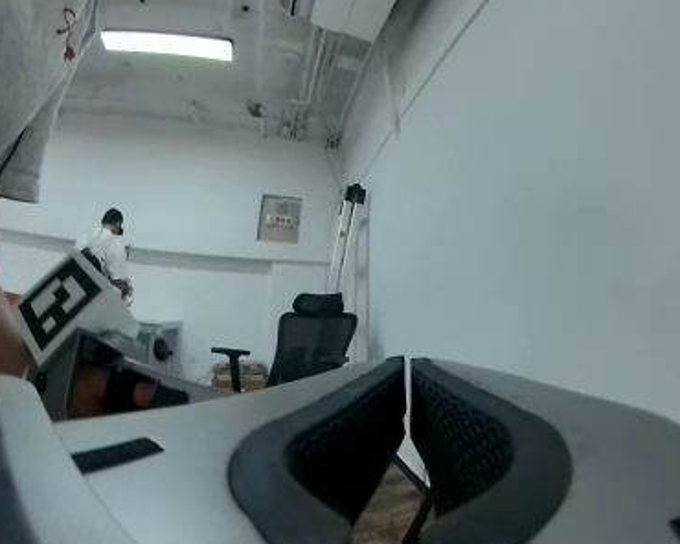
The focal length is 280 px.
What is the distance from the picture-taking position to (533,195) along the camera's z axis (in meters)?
0.64

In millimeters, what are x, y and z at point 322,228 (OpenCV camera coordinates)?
(-212, -496, 3259)

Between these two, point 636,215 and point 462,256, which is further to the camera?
point 462,256

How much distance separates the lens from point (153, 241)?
299.4 cm

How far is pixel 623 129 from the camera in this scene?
34.9 cm

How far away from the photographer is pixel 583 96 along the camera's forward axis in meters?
0.43

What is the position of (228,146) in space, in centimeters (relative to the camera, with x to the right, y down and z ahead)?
(-142.7, -147.9, 319.6)

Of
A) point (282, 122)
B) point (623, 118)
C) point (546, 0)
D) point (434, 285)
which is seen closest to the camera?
point (623, 118)

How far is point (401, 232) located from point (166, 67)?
3161mm

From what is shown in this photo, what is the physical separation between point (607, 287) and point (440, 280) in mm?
735

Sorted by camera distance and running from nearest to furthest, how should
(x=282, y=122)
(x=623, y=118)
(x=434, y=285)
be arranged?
(x=623, y=118) < (x=434, y=285) < (x=282, y=122)

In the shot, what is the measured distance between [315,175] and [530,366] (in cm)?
313.9

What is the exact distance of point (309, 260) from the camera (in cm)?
321.0

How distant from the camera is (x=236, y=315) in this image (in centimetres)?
314.1

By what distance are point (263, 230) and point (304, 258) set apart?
55.5 cm

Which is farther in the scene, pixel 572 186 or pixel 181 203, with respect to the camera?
pixel 181 203

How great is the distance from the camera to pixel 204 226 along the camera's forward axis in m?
3.09

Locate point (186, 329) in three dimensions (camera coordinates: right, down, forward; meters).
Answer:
(-1.692, 0.666, 3.048)

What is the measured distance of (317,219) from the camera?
3262 millimetres

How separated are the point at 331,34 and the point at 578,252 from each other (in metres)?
2.47

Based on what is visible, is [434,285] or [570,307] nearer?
[570,307]

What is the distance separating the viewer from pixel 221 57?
1870 mm

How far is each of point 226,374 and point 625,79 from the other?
129.73 inches
